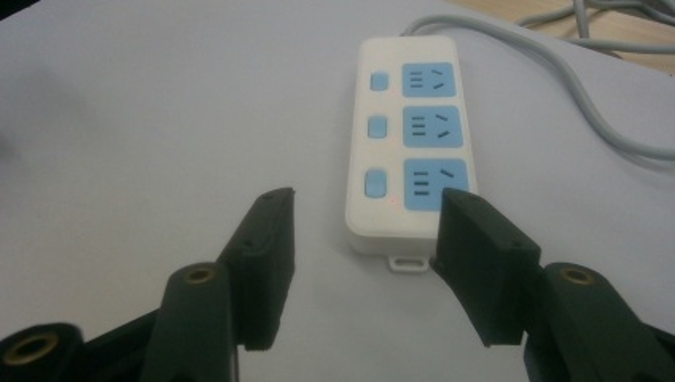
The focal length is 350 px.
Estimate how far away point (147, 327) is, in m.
0.064
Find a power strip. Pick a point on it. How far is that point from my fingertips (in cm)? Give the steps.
Where the fingertips would meet: pixel (364, 211), depth ≈ 11.2 cm
Power strip: pixel (411, 159), depth ≈ 20.1 cm
Forward = object depth - fingertip depth = 20.1 - 11.2 = 8.9 cm
Right of the fingertips ≈ 3.4 cm
Down from the fingertips ≈ -2.4 cm
Straight-line distance = sqrt(forward^2 + right^2 + down^2) = sqrt(8.9^2 + 3.4^2 + (-2.4)^2) = 9.8 cm
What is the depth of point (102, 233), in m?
0.231
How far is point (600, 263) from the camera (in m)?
0.189
